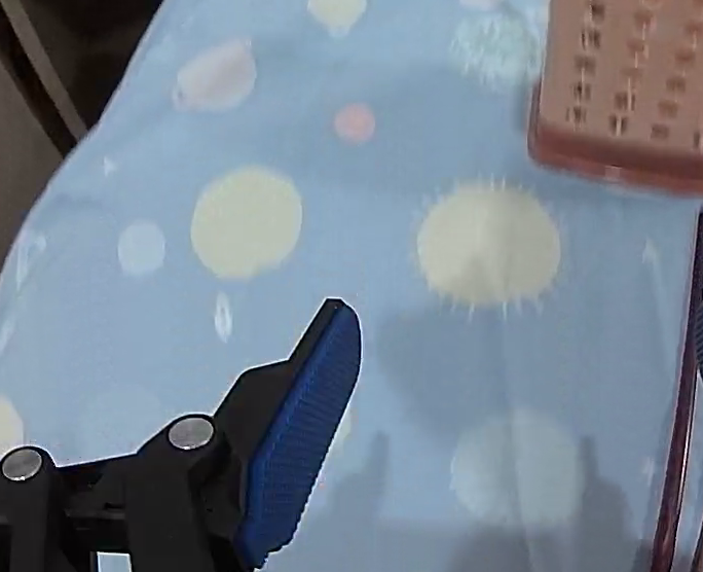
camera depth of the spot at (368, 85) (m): 0.314
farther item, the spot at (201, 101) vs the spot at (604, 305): spot at (201, 101)
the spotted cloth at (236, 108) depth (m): 0.315
